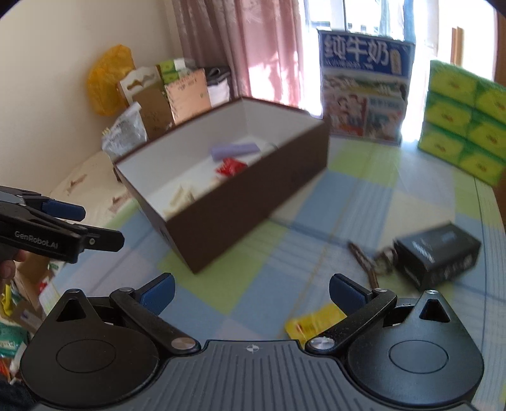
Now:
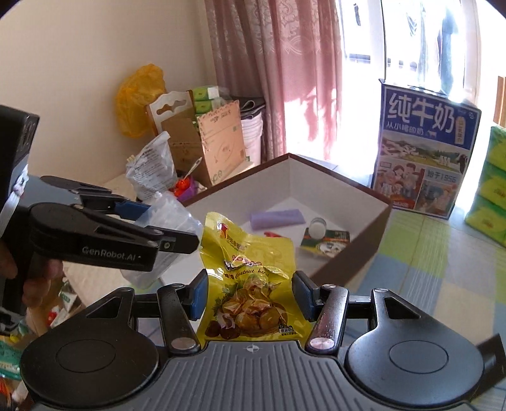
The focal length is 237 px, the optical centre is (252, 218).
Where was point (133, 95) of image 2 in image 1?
[104, 74]
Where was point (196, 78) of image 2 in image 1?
[164, 54]
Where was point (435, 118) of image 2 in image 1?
[370, 53]
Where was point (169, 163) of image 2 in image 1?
[141, 132]
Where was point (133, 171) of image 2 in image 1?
[109, 143]
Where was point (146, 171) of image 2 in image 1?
[121, 141]
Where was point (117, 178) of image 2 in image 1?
[95, 155]
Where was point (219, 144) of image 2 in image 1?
[188, 110]
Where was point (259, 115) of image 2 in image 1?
[225, 82]
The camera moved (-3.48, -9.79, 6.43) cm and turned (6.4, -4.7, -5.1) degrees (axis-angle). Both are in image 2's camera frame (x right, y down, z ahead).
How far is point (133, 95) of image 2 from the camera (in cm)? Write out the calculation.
Match in image 1: (104, 74)
Lens distortion: too large to triangulate
Depth by eye ≈ 113.0 cm
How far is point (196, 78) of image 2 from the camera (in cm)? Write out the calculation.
Match in image 1: (164, 54)
Lens distortion: too large to triangulate
Depth by eye ≈ 168.1 cm
